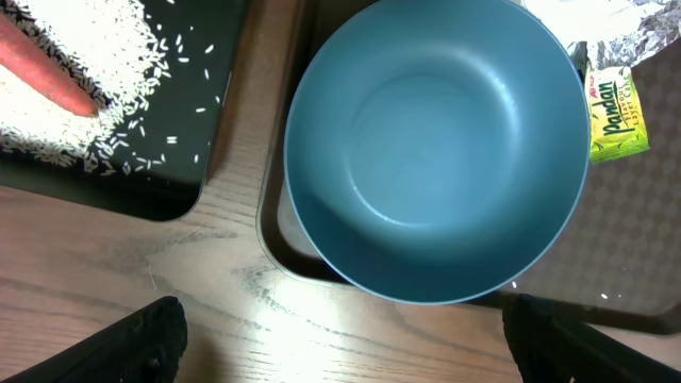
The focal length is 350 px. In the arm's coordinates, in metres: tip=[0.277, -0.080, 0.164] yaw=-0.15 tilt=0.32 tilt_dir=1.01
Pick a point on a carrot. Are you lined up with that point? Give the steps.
Carrot: pixel (27, 62)
Where the gripper would land: (313, 208)
Offset right in the picture ≈ -0.174 m
Offset up in the picture ≈ 0.092 m
Picture right, in the arm's axes = (cos(yaw), sin(yaw)) = (cos(-0.15), sin(-0.15)) = (0.989, -0.149)
Picture up, in the arm's axes = (-sin(yaw), cos(yaw)) = (0.149, 0.989)
Move = offset right × picture right + offset up × picture up = -0.174 × (0.989, -0.149) + 0.092 × (0.149, 0.989) = (-0.158, 0.117) m
Goal = tip + move = (0.277, -0.080) + (-0.158, 0.117) = (0.119, 0.037) m
Distance to move = √((-0.158)² + 0.117²) = 0.197 m
Lined up (within 0.02 m)? 0.197 ≥ 0.02, so no
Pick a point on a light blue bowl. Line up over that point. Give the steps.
Light blue bowl: pixel (436, 155)
Where the gripper would land: (313, 208)
Offset right in the picture ≈ 0.098 m
Offset up in the picture ≈ 0.034 m
Picture right, in the arm's axes = (cos(yaw), sin(yaw)) = (cos(-0.15), sin(-0.15)) = (0.989, -0.149)
Picture up, in the arm's axes = (-sin(yaw), cos(yaw)) = (0.149, 0.989)
Move = offset right × picture right + offset up × picture up = 0.098 × (0.989, -0.149) + 0.034 × (0.149, 0.989) = (0.102, 0.019) m
Goal = tip + move = (0.277, -0.080) + (0.102, 0.019) = (0.379, -0.061) m
Distance to move = √(0.102² + 0.019²) = 0.104 m
Lined up already (within 0.02 m)? 0.104 ≥ 0.02, so no
